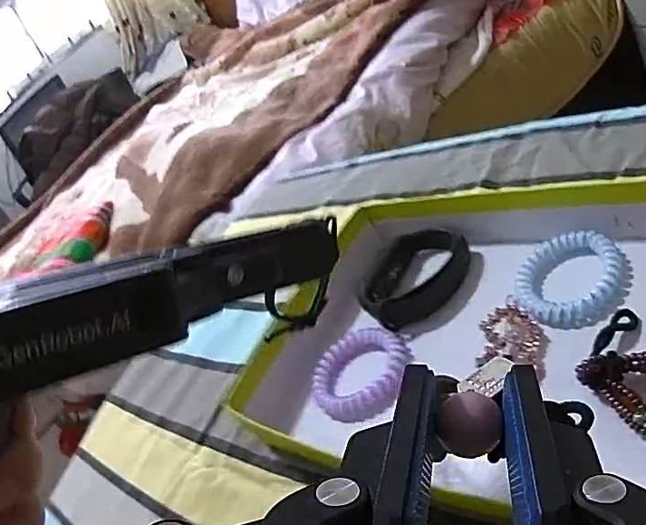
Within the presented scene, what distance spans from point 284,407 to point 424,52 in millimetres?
642

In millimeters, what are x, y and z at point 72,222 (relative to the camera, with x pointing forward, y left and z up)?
(1033, 507, 73)

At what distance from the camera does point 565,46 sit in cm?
84.3

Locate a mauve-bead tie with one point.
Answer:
(470, 422)

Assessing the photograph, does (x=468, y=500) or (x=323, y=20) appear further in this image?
(x=323, y=20)

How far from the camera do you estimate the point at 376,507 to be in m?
0.076

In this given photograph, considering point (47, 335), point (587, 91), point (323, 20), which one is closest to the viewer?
point (47, 335)

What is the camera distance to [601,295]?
0.215 m

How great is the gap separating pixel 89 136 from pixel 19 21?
82.7 centimetres

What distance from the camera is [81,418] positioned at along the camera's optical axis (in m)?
0.707

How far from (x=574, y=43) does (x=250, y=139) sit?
574 millimetres

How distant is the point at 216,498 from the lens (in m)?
0.277

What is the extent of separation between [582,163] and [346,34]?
0.836 metres

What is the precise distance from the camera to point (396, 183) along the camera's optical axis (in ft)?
1.321

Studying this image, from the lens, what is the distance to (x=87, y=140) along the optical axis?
2318 mm

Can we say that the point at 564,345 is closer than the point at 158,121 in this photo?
Yes

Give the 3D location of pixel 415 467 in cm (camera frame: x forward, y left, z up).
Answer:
(8.5, -1.4, -3.3)

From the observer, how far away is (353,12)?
3.673ft
